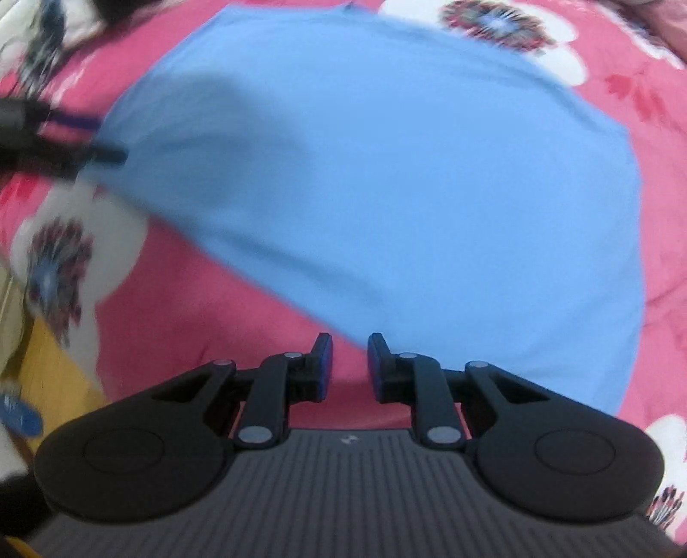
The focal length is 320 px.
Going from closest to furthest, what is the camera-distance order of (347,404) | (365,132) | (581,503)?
1. (581,503)
2. (347,404)
3. (365,132)

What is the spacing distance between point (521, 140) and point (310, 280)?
0.672 feet

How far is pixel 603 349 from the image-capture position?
0.174m

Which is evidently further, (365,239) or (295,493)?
(365,239)

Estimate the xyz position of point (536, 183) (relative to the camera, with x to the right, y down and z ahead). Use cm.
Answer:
(14.4, -6.9, 21.7)

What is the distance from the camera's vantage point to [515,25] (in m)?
0.274

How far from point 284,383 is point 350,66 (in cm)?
29.2

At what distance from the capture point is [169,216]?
0.769ft

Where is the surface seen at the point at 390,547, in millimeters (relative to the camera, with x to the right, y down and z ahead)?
(5, 38, 33)

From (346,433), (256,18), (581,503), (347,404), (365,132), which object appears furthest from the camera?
(256,18)

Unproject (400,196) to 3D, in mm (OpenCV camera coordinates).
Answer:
(34, -53, 222)

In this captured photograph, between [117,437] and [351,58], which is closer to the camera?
[117,437]

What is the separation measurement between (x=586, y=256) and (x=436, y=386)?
0.199m

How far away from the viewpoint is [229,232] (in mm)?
225

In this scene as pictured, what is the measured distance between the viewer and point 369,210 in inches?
8.69

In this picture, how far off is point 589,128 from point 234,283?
34.3 centimetres

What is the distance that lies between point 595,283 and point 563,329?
0.048 meters

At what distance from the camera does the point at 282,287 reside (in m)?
0.211

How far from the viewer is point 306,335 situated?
20.1 cm

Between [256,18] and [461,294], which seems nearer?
[461,294]

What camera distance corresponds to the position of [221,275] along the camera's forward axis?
0.711 ft

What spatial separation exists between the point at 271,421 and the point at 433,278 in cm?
16.0

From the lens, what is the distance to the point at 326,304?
20.5 cm
